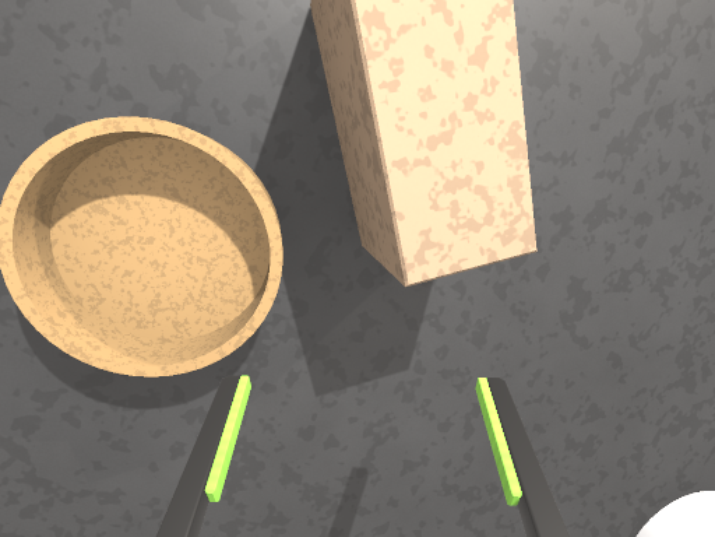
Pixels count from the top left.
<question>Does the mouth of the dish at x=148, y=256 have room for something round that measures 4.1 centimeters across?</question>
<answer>yes</answer>
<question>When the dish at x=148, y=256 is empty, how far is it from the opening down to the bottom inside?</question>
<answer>approx. 2.1 centimeters</answer>
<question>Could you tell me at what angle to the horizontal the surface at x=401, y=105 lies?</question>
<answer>approx. 0 deg</answer>
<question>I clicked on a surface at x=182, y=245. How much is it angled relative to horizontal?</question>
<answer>approx. 0 deg</answer>
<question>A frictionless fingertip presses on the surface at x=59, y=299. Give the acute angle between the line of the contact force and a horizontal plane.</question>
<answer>approx. 1 deg</answer>
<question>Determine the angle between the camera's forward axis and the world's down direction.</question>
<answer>approx. 17 deg</answer>
